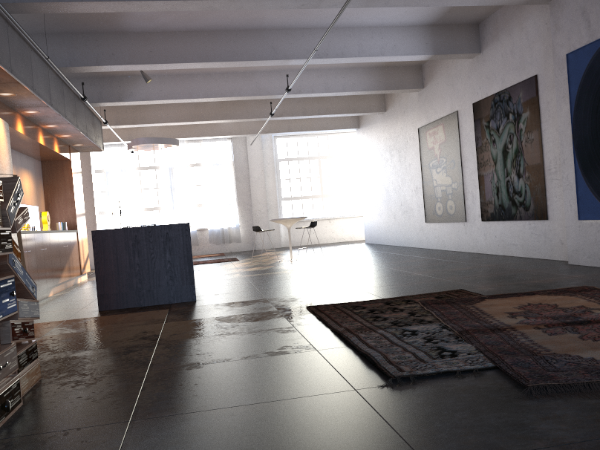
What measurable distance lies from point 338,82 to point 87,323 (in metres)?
8.48

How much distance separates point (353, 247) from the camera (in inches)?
705

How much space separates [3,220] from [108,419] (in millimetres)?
1393

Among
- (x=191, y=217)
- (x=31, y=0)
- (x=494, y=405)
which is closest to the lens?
(x=494, y=405)

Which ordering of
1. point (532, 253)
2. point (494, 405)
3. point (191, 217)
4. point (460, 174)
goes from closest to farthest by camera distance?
point (494, 405)
point (532, 253)
point (460, 174)
point (191, 217)

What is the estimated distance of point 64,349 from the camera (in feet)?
17.7

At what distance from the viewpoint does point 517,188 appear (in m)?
10.3

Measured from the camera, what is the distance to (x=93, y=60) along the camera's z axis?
1019 centimetres

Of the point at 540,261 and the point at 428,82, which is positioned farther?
the point at 428,82

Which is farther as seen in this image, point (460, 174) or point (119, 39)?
point (460, 174)

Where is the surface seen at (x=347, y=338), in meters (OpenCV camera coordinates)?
(0.34, 0.80, 4.61)

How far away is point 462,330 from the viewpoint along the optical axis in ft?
14.5

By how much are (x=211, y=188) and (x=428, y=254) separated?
1065cm

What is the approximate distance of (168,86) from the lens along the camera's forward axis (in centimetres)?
1323

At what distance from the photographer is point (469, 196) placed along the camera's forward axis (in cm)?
1211

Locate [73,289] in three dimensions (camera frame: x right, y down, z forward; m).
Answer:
(-3.91, 1.12, 11.57)

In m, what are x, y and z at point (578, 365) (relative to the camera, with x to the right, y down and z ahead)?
(1.42, 0.72, 3.27)

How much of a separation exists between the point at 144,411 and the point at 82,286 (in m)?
9.54

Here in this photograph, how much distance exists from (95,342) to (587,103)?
6.18 metres

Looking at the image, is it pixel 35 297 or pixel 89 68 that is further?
pixel 89 68

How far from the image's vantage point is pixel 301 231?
22374 mm

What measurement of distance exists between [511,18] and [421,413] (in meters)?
8.67

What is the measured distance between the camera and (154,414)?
3.22m
